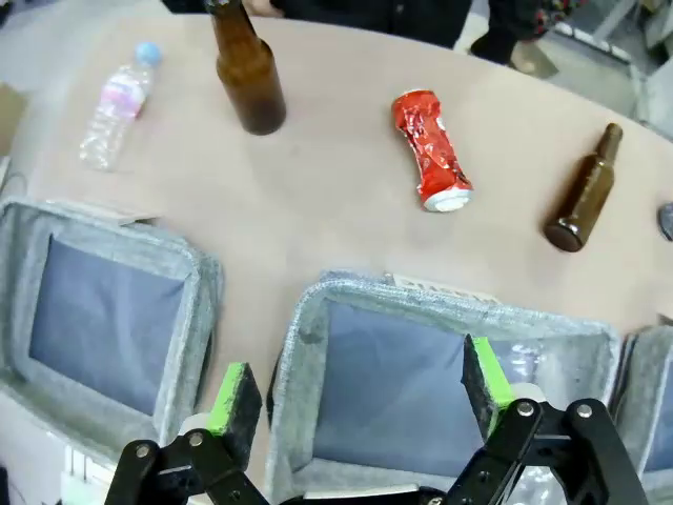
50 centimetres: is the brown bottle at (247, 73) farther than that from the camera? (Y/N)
N
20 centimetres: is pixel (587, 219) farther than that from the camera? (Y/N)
Y
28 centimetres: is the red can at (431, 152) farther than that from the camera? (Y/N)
Y
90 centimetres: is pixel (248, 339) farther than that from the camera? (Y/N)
N
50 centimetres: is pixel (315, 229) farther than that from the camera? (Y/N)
N
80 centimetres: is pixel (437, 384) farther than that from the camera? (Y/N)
N
